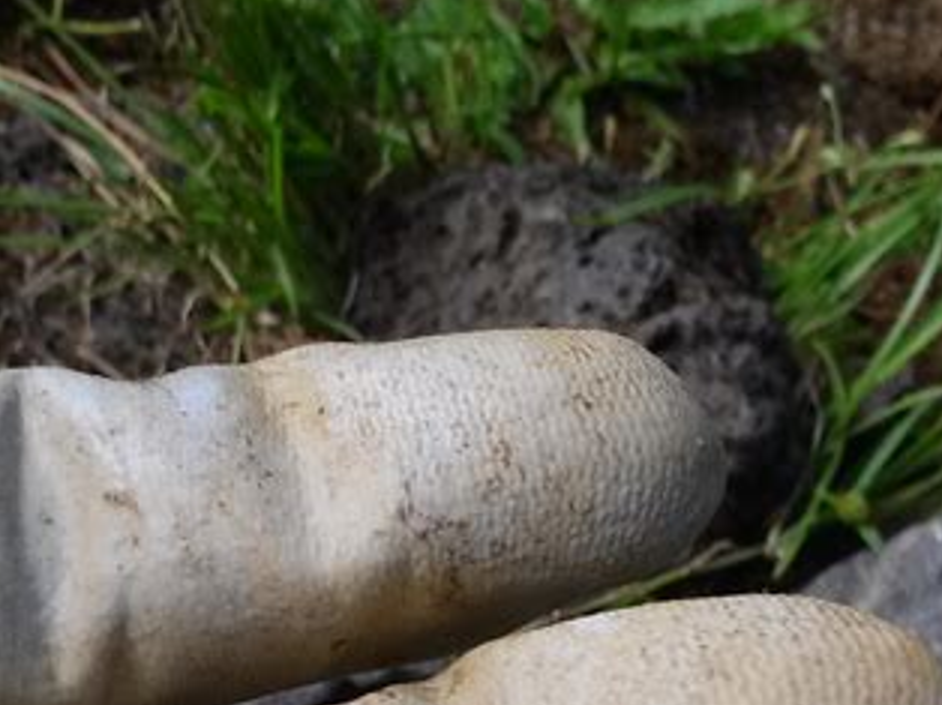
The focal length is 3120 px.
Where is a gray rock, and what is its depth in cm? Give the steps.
Location: (598, 286)
Edge pixels: (388, 202), (808, 400)
Size in pixels = √((808 - 388)² + (400 - 202)²) = 464 px
Real size ≈ 6.3 cm
Distance from the camera = focal length × real size / size in pixels = 3120 × 6.3 / 464 = 42.4 cm
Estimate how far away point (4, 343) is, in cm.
43.2
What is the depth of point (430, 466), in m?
0.285
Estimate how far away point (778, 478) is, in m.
0.434
